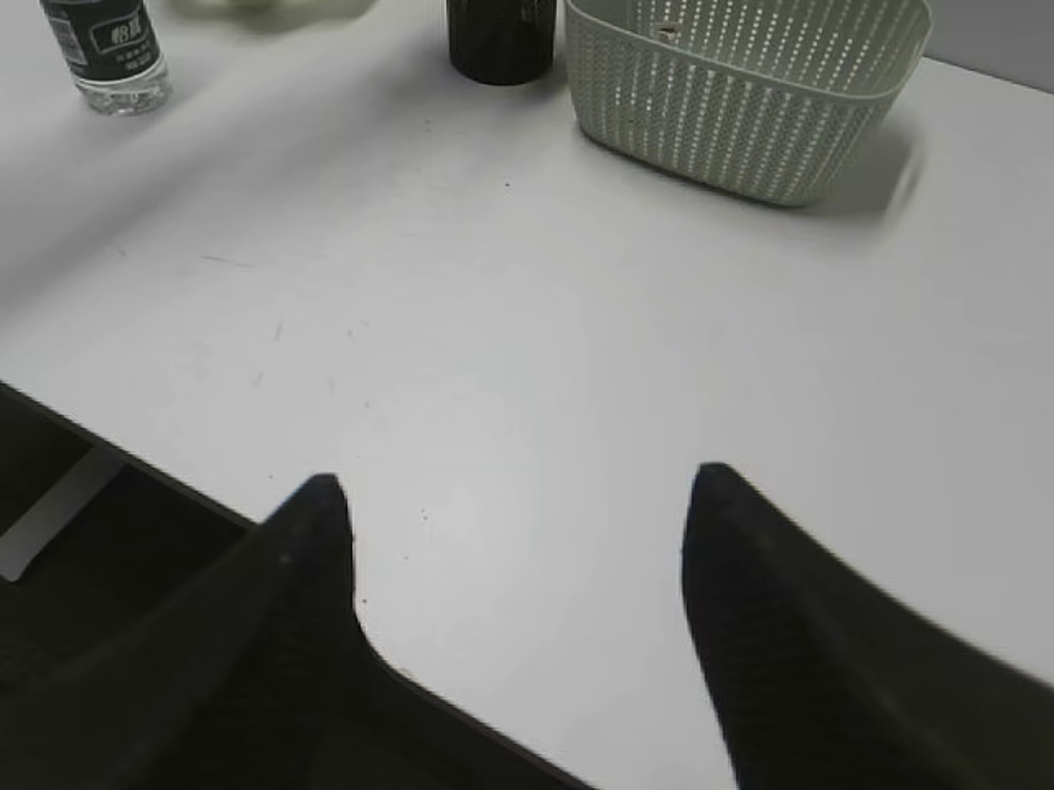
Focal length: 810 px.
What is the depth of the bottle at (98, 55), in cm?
50.0
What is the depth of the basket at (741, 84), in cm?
48.4
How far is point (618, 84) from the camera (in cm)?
49.0
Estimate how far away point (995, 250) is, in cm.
49.0
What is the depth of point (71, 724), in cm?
6.3
